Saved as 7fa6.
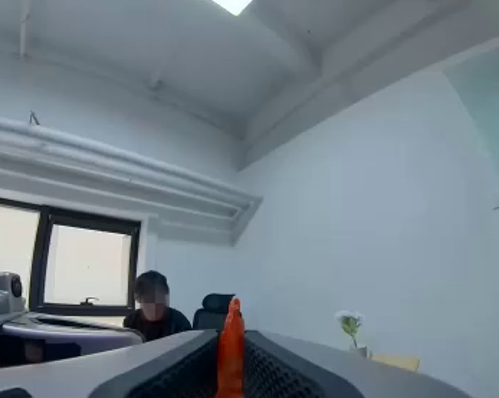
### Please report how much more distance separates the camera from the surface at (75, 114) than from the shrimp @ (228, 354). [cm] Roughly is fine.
The difference in camera distance, the surface at (75, 114) minus the shrimp @ (228, 354), is 162 centimetres.

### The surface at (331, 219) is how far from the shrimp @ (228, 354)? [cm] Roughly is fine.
Straight-line distance, the shrimp @ (228, 354) to the surface at (331, 219): 172 centimetres.

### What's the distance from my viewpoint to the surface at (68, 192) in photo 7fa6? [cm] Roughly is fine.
The scene depth at the surface at (68, 192) in photo 7fa6 is 159 centimetres.

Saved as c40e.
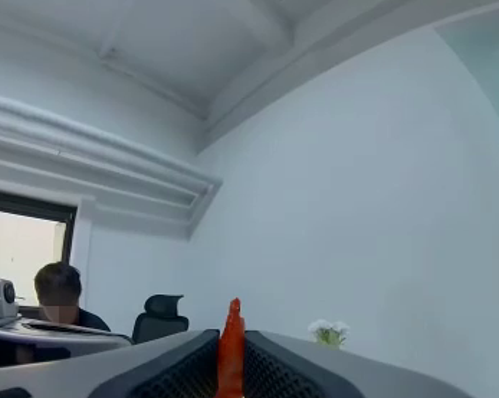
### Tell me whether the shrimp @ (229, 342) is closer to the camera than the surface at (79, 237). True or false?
True.

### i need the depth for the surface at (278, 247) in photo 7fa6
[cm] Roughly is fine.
From the lens, the surface at (278, 247) in photo 7fa6 is about 201 centimetres away.

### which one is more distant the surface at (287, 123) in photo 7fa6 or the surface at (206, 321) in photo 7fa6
Ranking the surface at (287, 123) in photo 7fa6 and the surface at (206, 321) in photo 7fa6 by depth, the farther comes out as the surface at (287, 123) in photo 7fa6.

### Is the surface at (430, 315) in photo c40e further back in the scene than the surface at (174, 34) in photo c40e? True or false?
False.

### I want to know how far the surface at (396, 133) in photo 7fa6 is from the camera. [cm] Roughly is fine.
Seen from the camera, the surface at (396, 133) in photo 7fa6 lies at a depth of 142 centimetres.

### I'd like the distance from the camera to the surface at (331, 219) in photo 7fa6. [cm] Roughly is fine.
The camera sees the surface at (331, 219) in photo 7fa6 at a depth of 167 centimetres.

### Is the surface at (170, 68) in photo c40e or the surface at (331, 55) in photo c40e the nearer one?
Of the surface at (170, 68) in photo c40e and the surface at (331, 55) in photo c40e, nearest the camera position is the surface at (331, 55) in photo c40e.

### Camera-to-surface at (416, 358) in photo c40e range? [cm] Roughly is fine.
The camera's distance to the surface at (416, 358) in photo c40e comes out to 70 centimetres.

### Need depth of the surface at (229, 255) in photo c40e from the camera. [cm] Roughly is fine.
The scene depth at the surface at (229, 255) in photo c40e is 167 centimetres.

